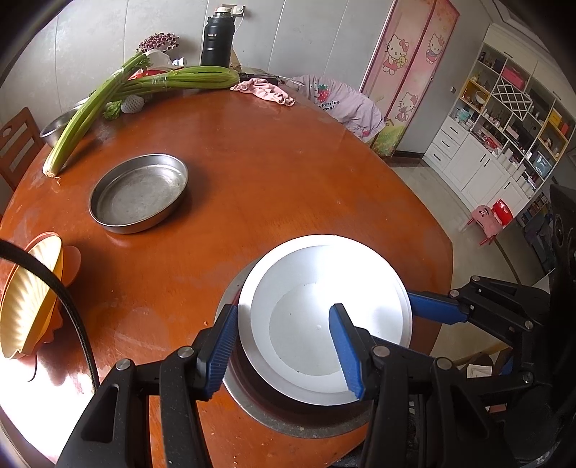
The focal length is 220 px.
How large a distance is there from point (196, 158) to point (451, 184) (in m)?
3.13

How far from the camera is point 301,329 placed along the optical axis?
0.14m

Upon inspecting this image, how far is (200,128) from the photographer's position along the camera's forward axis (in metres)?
0.35

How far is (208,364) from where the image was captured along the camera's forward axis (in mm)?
70

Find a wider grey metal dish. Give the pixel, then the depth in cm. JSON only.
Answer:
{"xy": [288, 421], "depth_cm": 10.3}

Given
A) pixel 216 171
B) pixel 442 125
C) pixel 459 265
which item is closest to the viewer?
pixel 216 171

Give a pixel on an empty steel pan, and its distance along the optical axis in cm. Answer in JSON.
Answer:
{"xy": [138, 192], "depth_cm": 23.4}

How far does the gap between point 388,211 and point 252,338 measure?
287mm

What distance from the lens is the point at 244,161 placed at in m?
0.31

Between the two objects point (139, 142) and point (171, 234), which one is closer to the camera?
point (171, 234)

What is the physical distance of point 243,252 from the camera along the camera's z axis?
0.717 feet

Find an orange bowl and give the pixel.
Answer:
(32, 298)

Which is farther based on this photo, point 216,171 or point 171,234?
point 216,171

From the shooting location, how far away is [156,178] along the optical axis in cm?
25.2

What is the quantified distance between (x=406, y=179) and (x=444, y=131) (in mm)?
1096

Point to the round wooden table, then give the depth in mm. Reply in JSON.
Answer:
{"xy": [288, 172], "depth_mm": 309}

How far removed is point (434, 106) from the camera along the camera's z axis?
1.66 m

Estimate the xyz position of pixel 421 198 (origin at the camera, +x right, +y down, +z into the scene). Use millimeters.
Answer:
(1359, -539, 1876)

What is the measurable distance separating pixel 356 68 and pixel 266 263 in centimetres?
168.3

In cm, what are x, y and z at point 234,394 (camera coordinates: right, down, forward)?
(-3.0, 8.4, 10.8)

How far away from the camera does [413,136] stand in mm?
2025
